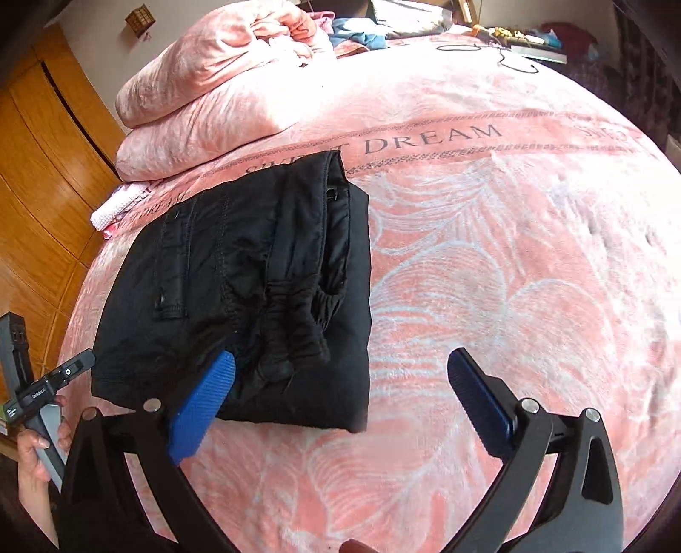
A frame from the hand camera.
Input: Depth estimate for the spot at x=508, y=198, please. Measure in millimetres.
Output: 217 millimetres
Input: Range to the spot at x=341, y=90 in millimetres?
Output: 540 millimetres
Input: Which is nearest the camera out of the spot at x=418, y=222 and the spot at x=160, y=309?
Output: The spot at x=160, y=309
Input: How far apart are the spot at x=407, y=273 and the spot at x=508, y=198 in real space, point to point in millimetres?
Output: 139 millimetres
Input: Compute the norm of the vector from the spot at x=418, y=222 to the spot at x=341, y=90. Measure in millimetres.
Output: 529 millimetres
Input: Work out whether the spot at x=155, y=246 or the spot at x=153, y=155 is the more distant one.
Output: The spot at x=153, y=155
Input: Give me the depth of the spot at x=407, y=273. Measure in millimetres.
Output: 211 millimetres
